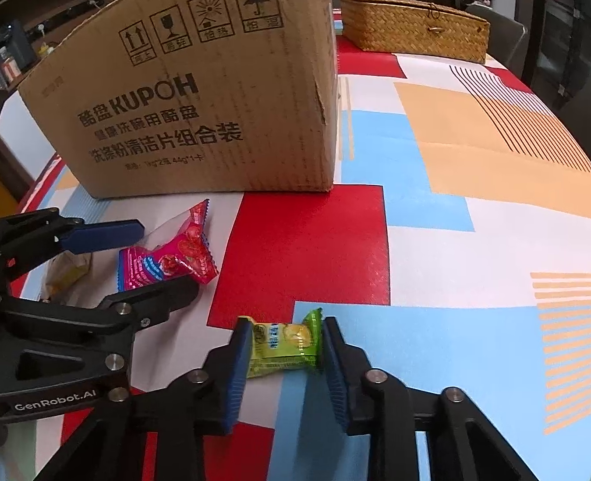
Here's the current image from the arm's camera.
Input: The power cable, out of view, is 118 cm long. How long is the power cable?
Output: The power cable is 118 cm long.
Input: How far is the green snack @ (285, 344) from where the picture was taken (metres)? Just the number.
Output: 0.110
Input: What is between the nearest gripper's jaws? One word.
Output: Candy
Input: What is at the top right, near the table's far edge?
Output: A wicker box
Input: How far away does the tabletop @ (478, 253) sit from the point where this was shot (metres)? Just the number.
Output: 0.137
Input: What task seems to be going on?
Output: Robot grippers are picking up small wrapped candies from a table.
